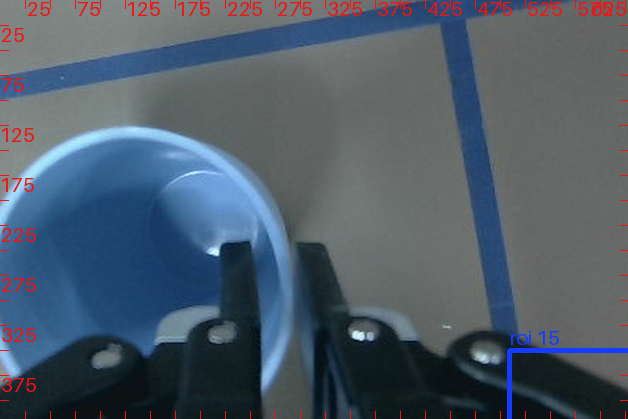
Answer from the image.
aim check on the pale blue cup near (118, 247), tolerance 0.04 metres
no
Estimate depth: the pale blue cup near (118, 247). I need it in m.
0.241 metres
